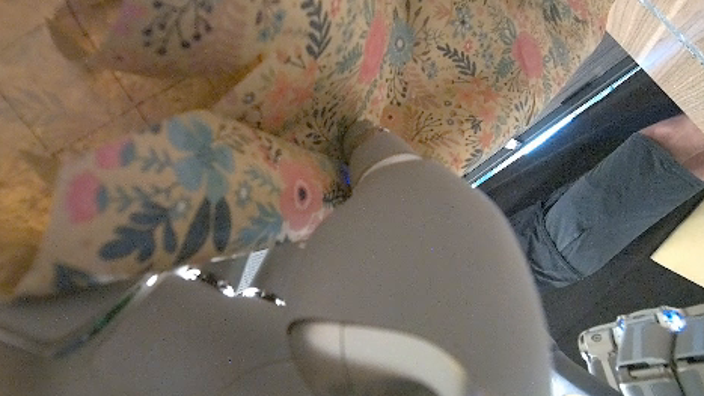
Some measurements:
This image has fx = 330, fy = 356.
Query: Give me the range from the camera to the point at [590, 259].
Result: 48.9 in.
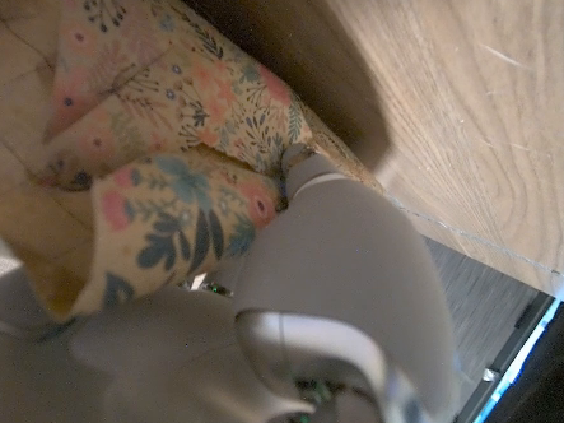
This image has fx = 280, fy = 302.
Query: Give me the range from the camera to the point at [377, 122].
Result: 8.9 in.
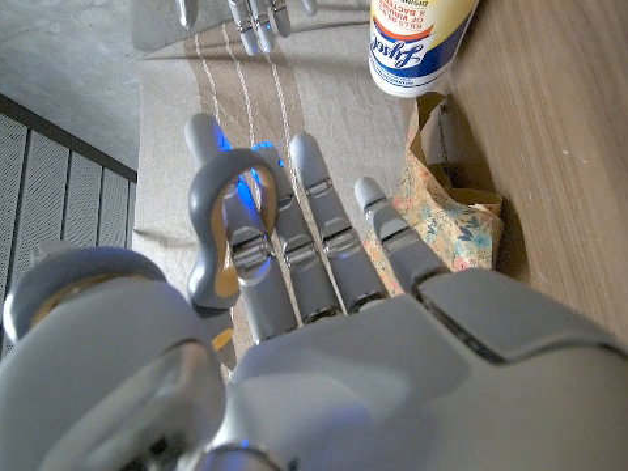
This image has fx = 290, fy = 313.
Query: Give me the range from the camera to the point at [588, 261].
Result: 8.5 in.
